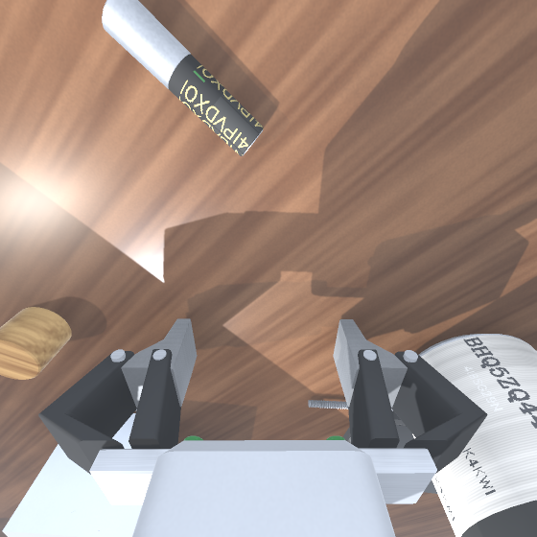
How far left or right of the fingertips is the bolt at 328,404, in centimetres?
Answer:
Right by 3.4 cm
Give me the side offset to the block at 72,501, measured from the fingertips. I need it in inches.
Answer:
Left by 3.5 in
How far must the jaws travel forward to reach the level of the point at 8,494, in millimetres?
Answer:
Around 10 mm
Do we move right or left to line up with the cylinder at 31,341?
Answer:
Left
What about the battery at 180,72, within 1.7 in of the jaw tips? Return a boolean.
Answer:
False
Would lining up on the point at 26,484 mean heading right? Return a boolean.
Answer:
False
